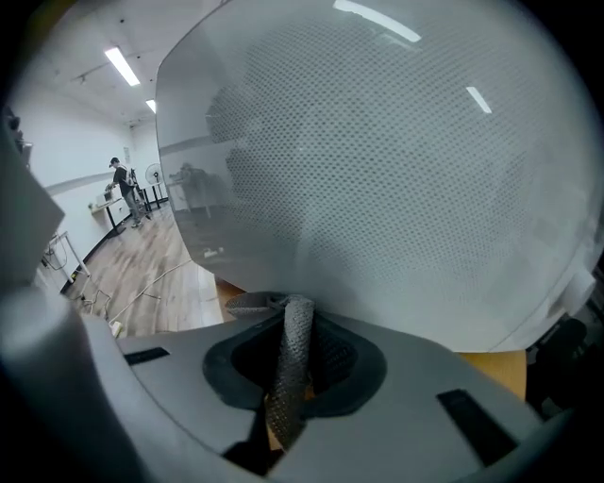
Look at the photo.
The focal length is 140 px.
The camera is separated from the spot at pixel x=336, y=159 by 52 millimeters.
Taking the spot at pixel x=191, y=144 as the reference, the spot at pixel x=184, y=227 is farther away by 50 millimeters.
The distance from the camera to the spot at pixel x=203, y=178 is 84 millimeters.
Measured point to point, the spot at pixel x=336, y=159 and the spot at pixel x=255, y=165 are 41 millimeters apart.
The estimated depth of the spot at pixel x=335, y=205 from the camera is 61 millimeters.
In camera coordinates, the spot at pixel x=255, y=165 has a depth of 66 millimeters.
The distance from the spot at pixel x=184, y=227 to the spot at pixel x=191, y=144 is 86 millimeters.
Along the camera's viewing axis, the spot at pixel x=192, y=155 is 79 millimeters out.
